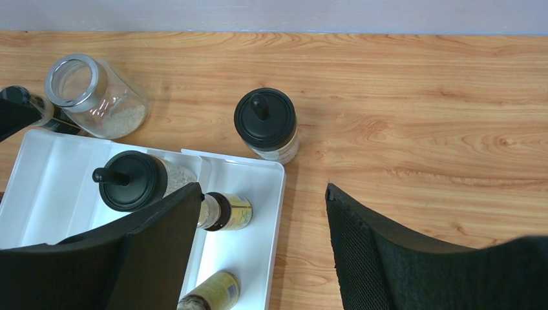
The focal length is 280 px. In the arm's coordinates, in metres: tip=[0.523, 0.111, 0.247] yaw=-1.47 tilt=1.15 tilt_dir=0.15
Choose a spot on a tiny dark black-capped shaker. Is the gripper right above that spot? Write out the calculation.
Tiny dark black-capped shaker: at (265, 117)
Going straight down, the gripper lands at: (287, 215)
Offset right in the picture ≈ -0.013 m
Offset up in the picture ≈ 0.085 m
Picture right, in the arm's axes = (cos(yaw), sin(yaw)) = (cos(-1.47), sin(-1.47)) = (0.101, -0.995)
Picture up, in the arm's axes = (-sin(yaw), cos(yaw)) = (0.995, 0.101)
Move = offset right · picture right + offset up · picture up = -0.013 · (0.101, -0.995) + 0.085 · (0.995, 0.101) = (0.083, 0.022) m
New position = tip + move = (0.523, 0.111) + (0.083, 0.022) = (0.606, 0.133) m
Distance to move = √(0.083² + 0.022²) = 0.086 m
Lined up (within 0.02 m)? 0.086 ≥ 0.02, so no
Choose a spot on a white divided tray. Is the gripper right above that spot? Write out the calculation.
White divided tray: at (53, 208)
Going straight down, the gripper lands at: (287, 215)
Offset right in the picture ≈ -0.337 m
Offset up in the picture ≈ 0.011 m
Picture right, in the arm's axes = (cos(yaw), sin(yaw)) = (cos(-1.47), sin(-1.47)) = (0.101, -0.995)
Picture up, in the arm's axes = (-sin(yaw), cos(yaw)) = (0.995, 0.101)
Move = offset right · picture right + offset up · picture up = -0.337 · (0.101, -0.995) + 0.011 · (0.995, 0.101) = (-0.023, 0.336) m
New position = tip + move = (0.523, 0.111) + (-0.023, 0.336) = (0.500, 0.447) m
Distance to move = √((-0.023)² + 0.336²) = 0.337 m
Lined up (within 0.02 m)? 0.337 ≥ 0.02, so no
